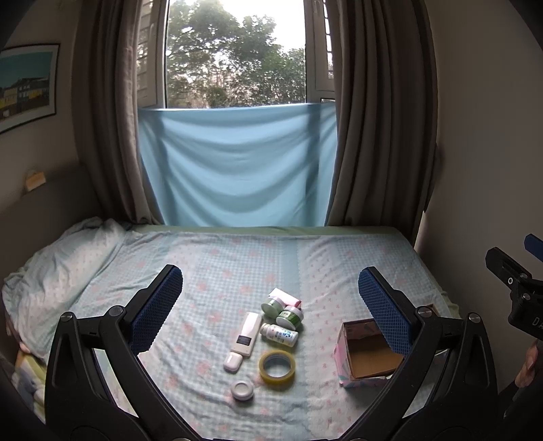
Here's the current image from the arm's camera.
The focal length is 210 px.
How far is the point at (263, 158) from me, looking through this camera (centimetres)? Answer in JSON.
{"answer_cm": 115}
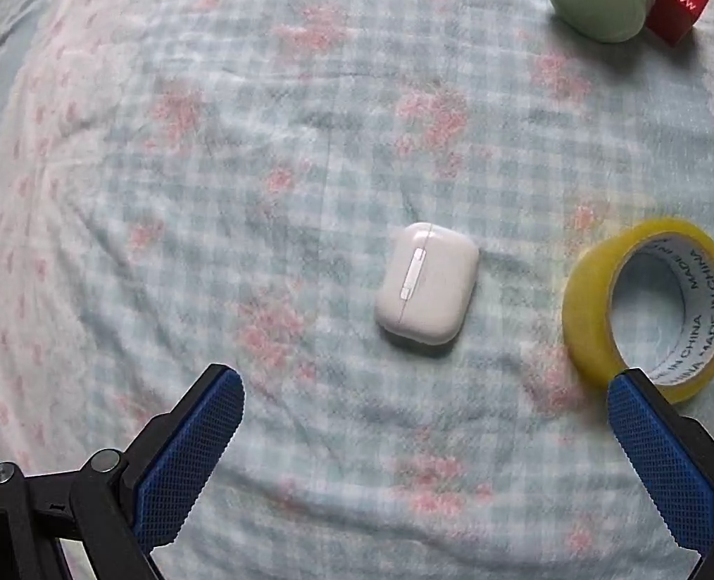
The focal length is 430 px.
How far is the point at (614, 227) from me, looking through this camera (centimetres)? Answer in JSON.
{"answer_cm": 21}
